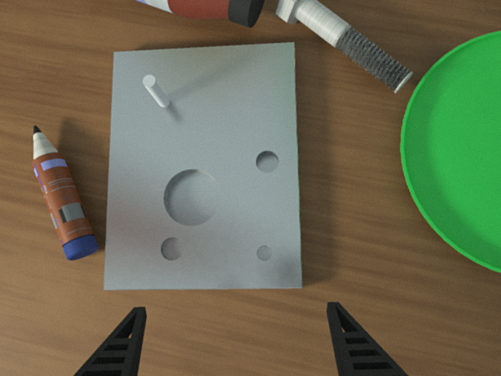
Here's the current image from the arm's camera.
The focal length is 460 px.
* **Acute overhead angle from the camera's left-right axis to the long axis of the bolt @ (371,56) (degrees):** 42
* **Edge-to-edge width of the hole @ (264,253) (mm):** 9
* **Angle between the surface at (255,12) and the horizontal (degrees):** 90
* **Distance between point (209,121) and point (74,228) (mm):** 102
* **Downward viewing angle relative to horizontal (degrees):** 79
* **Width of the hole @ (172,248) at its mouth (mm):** 14
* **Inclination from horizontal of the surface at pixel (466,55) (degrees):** 27
